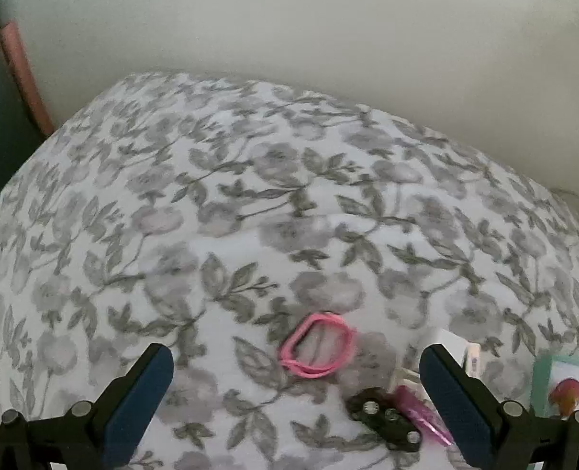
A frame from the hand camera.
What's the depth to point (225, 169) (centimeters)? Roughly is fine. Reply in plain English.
Point (225, 169) appears at a camera distance of 36 centimeters.
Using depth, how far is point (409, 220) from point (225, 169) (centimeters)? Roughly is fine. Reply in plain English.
Measured point to point, point (409, 220) and point (225, 169) are 23 centimeters apart.
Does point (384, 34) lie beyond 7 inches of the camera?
yes
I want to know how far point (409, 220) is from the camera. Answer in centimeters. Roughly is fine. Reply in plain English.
Relative to the camera, point (409, 220) sits at a depth of 31 centimeters.
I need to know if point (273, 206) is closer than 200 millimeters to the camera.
no
